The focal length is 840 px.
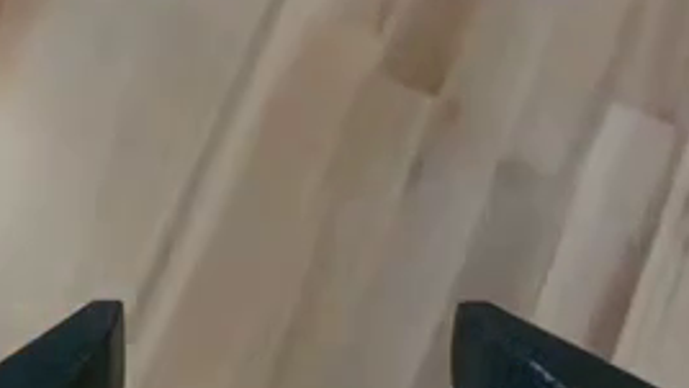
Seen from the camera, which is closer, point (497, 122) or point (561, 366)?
point (561, 366)

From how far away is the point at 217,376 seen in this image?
447 millimetres

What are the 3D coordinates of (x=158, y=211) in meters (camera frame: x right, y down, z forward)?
(-0.073, 0.007, 0.317)

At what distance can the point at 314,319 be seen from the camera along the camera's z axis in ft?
1.49

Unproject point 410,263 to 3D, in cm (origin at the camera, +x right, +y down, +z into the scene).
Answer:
(3.4, 3.8, 46.2)

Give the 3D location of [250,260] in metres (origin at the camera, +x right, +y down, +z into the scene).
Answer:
(-0.053, 0.037, 0.461)

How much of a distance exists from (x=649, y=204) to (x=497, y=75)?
10.6 centimetres

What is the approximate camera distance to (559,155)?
1.563 feet

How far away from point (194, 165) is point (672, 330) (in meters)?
0.28

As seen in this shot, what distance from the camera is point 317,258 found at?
46.2cm

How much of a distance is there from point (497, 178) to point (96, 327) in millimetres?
396

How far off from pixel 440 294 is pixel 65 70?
234 millimetres

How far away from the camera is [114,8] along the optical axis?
1.098 ft

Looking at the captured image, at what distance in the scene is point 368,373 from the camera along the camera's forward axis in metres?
0.45

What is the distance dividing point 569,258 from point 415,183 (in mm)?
90

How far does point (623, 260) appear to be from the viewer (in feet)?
1.52

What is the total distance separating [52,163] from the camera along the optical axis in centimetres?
32.0

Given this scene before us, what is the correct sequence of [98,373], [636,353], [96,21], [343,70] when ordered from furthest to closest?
[343,70], [636,353], [96,21], [98,373]

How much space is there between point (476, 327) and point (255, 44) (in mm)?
248

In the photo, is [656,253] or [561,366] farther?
[656,253]

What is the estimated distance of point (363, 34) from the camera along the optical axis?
1.613ft

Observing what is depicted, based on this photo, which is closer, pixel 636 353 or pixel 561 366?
pixel 561 366

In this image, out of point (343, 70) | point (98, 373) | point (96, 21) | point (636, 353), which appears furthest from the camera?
point (343, 70)
